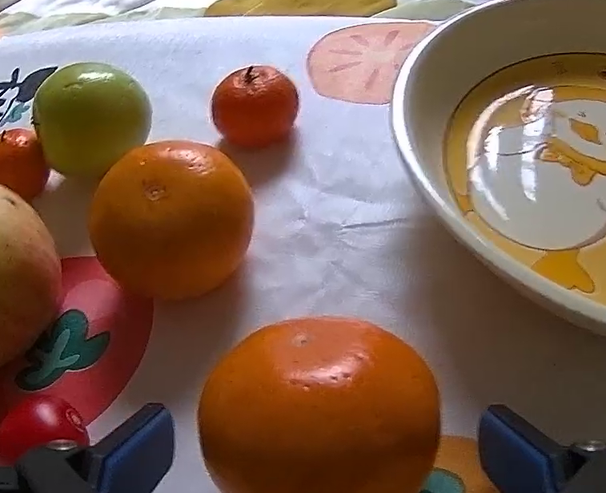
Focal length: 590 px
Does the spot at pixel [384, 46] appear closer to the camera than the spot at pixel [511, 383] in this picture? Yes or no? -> No
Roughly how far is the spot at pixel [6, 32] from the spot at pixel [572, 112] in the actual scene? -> Roughly 94.7 cm
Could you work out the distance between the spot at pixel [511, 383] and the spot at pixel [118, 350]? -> Roughly 13.4 cm
